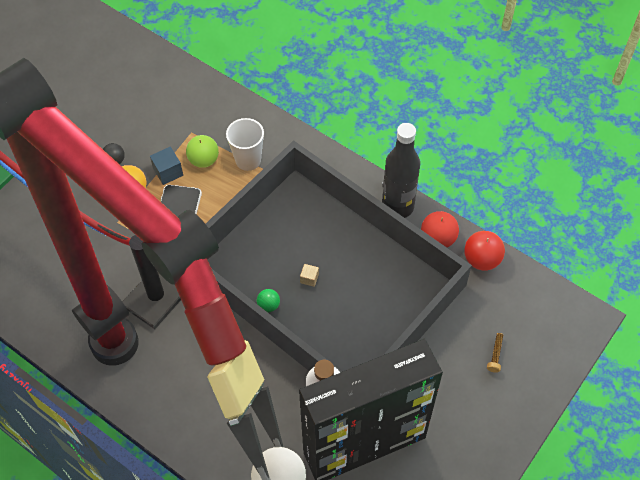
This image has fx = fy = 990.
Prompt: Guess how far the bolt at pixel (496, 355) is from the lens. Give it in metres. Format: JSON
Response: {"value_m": 1.65}

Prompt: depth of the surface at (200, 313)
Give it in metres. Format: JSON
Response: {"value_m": 1.15}

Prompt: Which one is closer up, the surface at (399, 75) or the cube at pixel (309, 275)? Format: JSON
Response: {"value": "cube at pixel (309, 275)"}

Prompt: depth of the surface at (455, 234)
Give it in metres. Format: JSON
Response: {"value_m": 1.73}

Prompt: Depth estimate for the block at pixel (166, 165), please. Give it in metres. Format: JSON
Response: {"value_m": 1.81}

